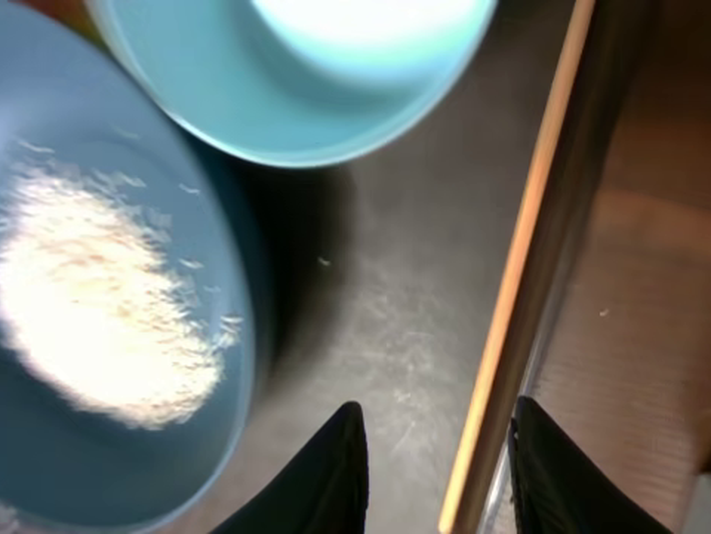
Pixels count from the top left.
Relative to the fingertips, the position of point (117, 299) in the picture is higher.
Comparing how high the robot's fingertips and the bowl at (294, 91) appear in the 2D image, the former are lower.
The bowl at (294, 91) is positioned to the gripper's left.
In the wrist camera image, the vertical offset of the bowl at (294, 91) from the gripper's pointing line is 5.7 centimeters up.
